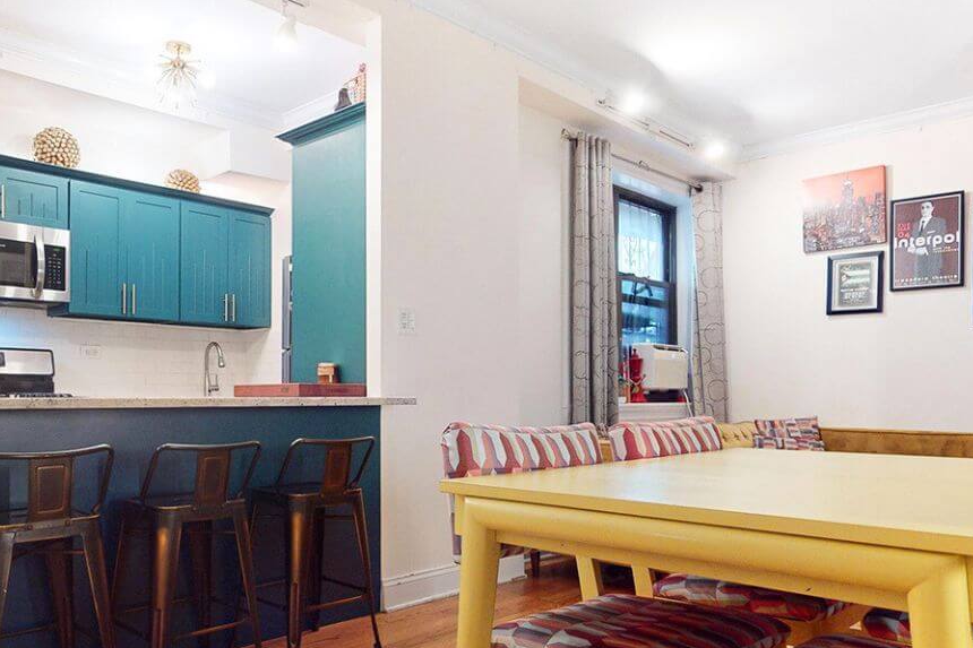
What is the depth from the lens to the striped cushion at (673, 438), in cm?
250.9
